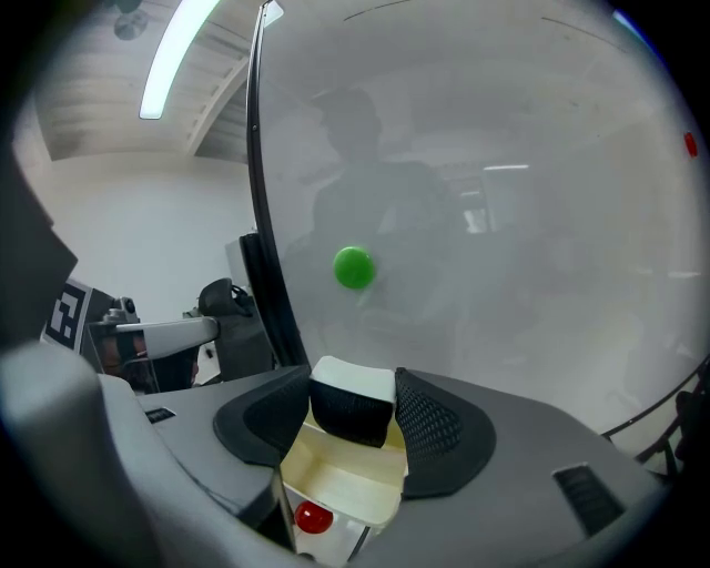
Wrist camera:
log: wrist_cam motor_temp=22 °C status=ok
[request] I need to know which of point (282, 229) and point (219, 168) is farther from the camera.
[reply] point (219, 168)
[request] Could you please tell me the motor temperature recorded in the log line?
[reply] The motor temperature recorded is 22 °C.
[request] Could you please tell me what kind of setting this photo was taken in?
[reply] Indoors, in a workspace or lab
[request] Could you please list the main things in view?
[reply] In view are a whiteboard with a round green magnet, a cream-coloured open container, a shiny red round object, black gripper fingers, a ceiling light and some dark equipment.
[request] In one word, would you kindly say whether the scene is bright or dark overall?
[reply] Bright
